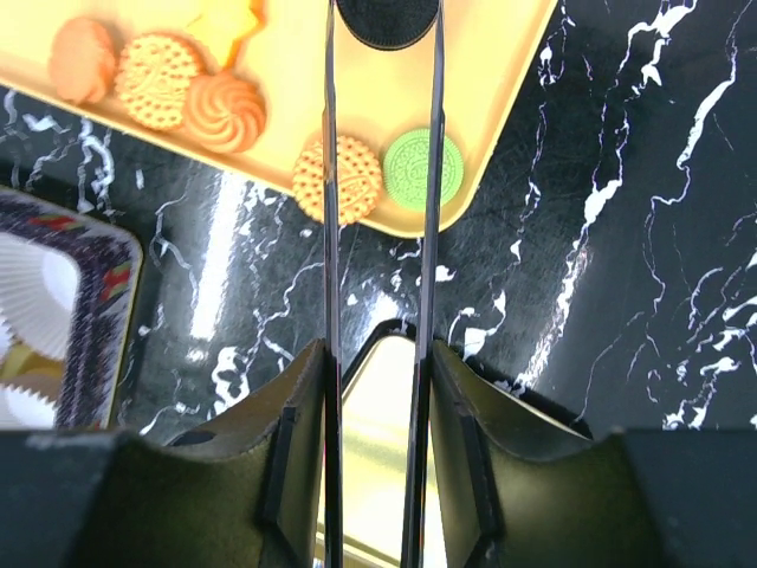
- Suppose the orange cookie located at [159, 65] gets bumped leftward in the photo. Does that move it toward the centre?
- No
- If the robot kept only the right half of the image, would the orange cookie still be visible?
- No
